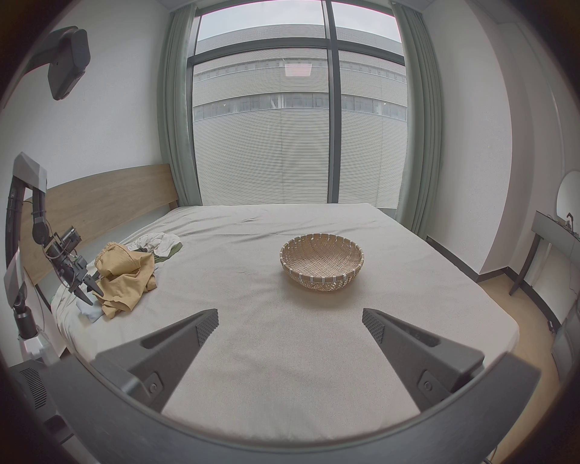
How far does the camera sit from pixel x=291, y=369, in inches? 9.6 inches.
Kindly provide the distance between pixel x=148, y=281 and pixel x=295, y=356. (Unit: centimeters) 54.3 centimeters.
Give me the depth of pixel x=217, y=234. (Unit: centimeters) 81.8 centimeters.
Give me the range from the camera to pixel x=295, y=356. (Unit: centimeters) 26.9 centimeters.
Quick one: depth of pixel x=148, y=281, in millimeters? 422 millimeters.
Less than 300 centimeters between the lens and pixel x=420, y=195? Yes.
